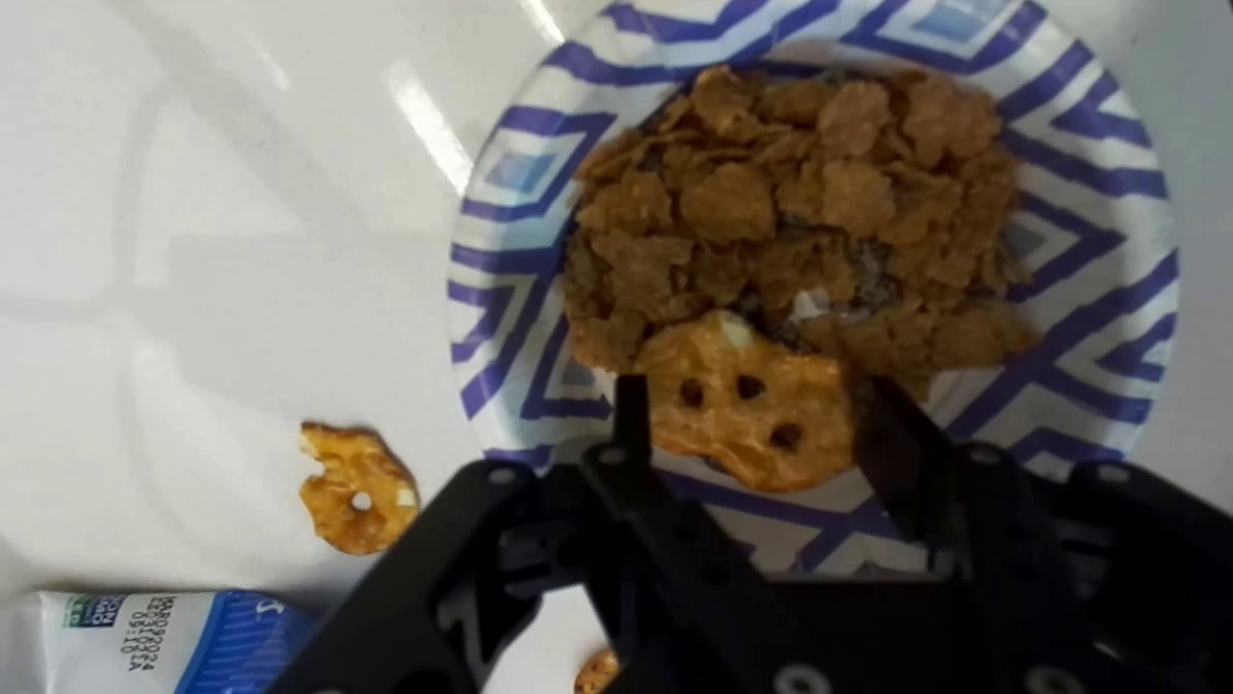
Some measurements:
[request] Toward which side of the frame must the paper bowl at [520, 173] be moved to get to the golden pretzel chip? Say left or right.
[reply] Right.
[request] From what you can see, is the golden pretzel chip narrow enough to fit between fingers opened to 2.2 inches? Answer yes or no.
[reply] Yes.
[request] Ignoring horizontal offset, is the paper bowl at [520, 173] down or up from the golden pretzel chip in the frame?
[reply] Up.
